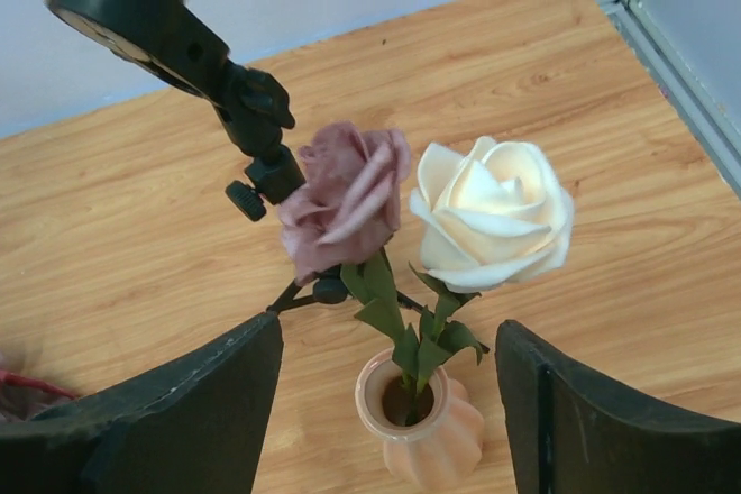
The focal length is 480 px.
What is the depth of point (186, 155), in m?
0.47
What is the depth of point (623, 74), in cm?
42.4
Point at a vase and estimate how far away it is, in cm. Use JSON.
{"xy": [432, 449], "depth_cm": 20.5}
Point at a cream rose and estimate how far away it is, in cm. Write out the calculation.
Location: (492, 202)
Opposite edges: (424, 221), (573, 203)
Span in the image = √((573 - 424)² + (221 - 203)²) = 150 px
Physical span ≈ 3.7 cm
Depth = focal length × physical span / span in the image = 480 × 3.7 / 150 = 11.8 cm
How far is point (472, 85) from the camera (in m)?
0.45
